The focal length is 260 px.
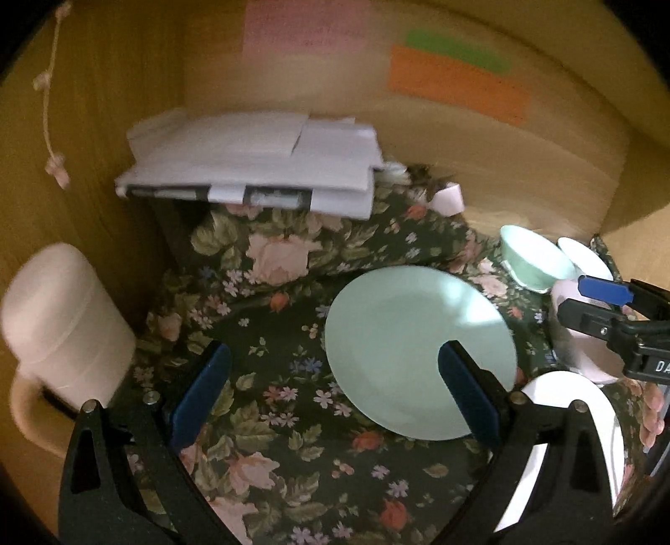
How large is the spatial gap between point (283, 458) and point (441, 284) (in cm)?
23.2

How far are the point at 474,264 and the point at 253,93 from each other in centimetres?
37.8

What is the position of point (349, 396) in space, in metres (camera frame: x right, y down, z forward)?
(0.010, 0.090, 0.167)

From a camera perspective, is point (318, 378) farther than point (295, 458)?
Yes

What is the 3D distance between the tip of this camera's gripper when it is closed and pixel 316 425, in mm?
83

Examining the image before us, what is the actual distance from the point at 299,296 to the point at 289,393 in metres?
0.099

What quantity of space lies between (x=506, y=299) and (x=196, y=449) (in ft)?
1.181

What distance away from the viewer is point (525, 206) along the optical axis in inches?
13.08

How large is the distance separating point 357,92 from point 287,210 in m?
0.189

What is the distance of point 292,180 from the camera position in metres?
0.153

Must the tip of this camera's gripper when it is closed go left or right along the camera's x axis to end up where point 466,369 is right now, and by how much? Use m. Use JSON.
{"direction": "right", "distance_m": 0.049}

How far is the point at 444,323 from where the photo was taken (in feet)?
0.795

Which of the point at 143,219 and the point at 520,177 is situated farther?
the point at 520,177

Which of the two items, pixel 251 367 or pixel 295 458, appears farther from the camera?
pixel 251 367

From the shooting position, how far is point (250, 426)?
0.153m

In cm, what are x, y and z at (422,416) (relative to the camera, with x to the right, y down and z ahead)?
(6.7, 11.3, 16.7)

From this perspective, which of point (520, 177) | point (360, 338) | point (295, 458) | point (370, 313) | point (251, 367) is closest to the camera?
point (295, 458)

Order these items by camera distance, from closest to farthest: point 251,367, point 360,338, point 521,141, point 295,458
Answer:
point 295,458 < point 251,367 < point 360,338 < point 521,141

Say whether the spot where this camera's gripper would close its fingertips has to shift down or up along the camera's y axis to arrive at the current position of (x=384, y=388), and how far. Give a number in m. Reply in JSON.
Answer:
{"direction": "down", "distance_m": 0.060}

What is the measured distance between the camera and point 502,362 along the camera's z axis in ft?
0.639

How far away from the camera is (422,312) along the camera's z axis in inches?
9.92

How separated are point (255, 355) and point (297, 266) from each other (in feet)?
0.276

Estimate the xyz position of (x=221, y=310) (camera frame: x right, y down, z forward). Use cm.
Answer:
(-10.9, 3.9, 22.8)

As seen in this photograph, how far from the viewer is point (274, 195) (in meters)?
0.159

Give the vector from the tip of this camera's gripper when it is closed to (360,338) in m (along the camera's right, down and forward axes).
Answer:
(0.023, 0.026, 0.092)

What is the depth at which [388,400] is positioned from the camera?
178mm

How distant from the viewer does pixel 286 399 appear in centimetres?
17.5
